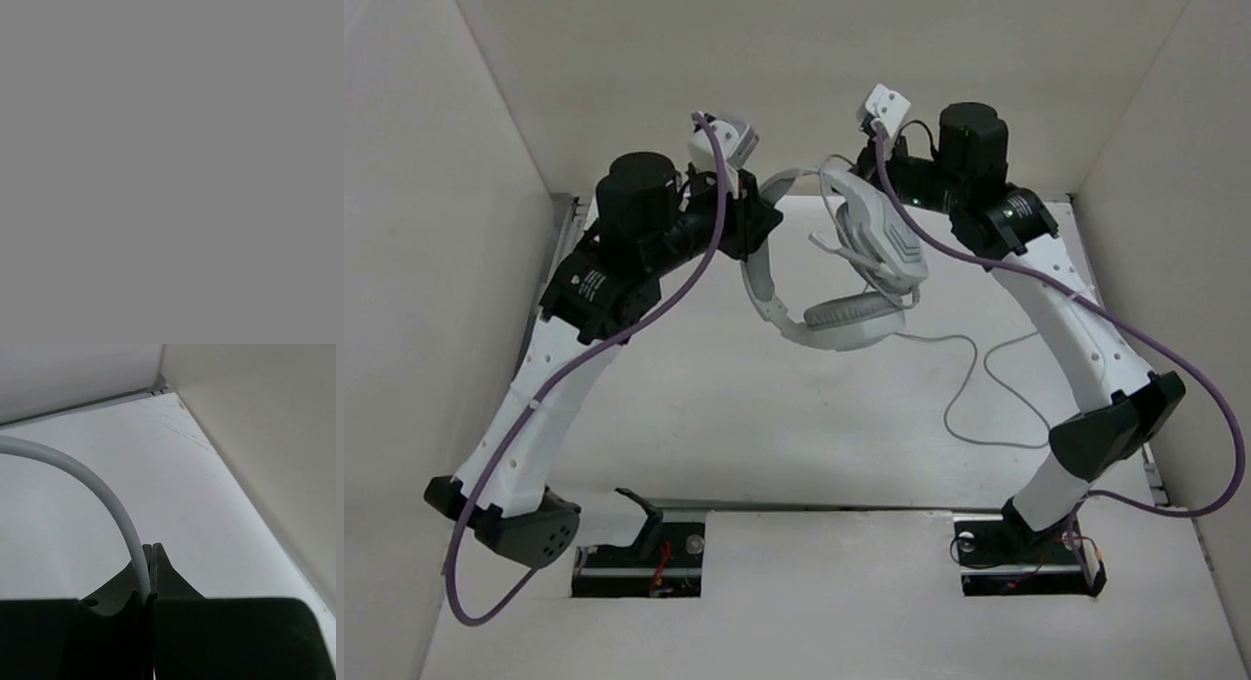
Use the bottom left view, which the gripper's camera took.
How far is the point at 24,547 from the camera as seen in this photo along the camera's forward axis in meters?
0.525

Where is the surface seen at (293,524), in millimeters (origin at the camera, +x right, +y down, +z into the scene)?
(266, 26, 590)

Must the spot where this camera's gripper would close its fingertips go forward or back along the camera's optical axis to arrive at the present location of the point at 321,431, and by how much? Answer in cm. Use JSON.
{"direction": "forward", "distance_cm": 30.9}

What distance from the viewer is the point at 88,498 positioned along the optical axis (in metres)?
0.597

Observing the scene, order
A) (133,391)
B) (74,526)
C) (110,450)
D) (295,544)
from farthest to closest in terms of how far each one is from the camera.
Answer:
(133,391), (110,450), (295,544), (74,526)

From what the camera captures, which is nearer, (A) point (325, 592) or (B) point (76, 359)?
(A) point (325, 592)

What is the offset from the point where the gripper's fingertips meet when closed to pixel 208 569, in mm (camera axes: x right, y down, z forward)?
(90, 96, 416)

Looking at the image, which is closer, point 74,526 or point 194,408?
point 74,526

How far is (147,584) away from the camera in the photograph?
0.298ft

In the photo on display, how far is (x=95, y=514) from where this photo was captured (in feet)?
1.910

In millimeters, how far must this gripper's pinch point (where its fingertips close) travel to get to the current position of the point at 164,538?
433

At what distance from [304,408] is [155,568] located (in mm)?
476

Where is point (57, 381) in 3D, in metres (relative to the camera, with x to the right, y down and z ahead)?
(-0.291, -0.345, 0.720)

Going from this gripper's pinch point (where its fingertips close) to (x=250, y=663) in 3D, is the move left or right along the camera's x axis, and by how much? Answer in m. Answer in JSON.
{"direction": "right", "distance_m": 0.017}

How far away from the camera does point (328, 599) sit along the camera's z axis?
0.574m

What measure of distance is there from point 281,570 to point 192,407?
18.92 inches

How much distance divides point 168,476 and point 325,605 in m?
0.435

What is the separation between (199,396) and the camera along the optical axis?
0.722 meters

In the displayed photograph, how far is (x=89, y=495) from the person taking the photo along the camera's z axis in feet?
1.970

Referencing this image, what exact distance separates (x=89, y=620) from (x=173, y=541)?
546 millimetres

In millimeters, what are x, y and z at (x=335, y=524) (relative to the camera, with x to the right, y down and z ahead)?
(300, 23, 497)

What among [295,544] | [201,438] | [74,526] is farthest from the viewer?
[201,438]

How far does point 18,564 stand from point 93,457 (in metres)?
0.287

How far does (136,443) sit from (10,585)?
0.417 metres

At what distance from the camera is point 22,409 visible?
0.734 m

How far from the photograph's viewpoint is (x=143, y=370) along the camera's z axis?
83.4 cm

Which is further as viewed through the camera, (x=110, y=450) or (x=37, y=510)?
(x=110, y=450)
